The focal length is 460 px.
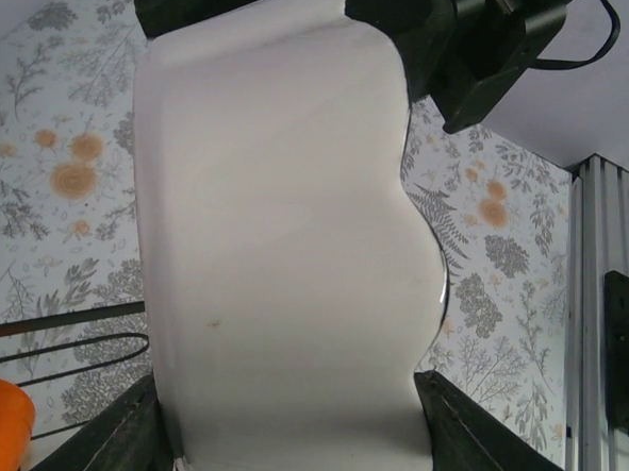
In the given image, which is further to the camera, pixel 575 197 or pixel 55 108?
pixel 575 197

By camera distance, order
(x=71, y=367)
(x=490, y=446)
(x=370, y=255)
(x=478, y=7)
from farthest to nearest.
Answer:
(x=71, y=367), (x=478, y=7), (x=370, y=255), (x=490, y=446)

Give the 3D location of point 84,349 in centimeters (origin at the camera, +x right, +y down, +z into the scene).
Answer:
(-18.5, 9.2, 35.7)

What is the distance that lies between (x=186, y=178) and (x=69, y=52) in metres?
0.517

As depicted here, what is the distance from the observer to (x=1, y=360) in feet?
1.087

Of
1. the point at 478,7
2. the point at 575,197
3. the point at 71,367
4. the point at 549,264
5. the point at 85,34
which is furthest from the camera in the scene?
the point at 575,197

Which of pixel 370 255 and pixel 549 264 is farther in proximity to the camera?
pixel 549 264

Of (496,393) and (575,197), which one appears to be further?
(575,197)

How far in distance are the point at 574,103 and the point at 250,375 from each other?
0.740 metres

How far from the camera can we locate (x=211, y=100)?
0.280ft

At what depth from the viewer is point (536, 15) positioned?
0.445 feet

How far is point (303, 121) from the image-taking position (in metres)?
0.087

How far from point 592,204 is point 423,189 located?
0.918ft

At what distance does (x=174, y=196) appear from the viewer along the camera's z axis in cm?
7.7

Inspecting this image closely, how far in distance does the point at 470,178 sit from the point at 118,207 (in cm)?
43.5

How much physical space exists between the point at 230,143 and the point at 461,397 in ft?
0.195

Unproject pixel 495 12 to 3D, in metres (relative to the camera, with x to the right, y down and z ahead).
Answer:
(0.053, -0.066, 0.138)

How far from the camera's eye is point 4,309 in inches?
13.73

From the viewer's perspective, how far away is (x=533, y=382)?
49.7cm

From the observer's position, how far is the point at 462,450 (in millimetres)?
72

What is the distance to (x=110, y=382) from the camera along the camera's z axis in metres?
0.353

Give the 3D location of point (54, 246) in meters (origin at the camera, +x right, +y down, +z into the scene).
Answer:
(-0.228, 0.009, 0.386)

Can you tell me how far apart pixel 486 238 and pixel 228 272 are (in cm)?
54.1
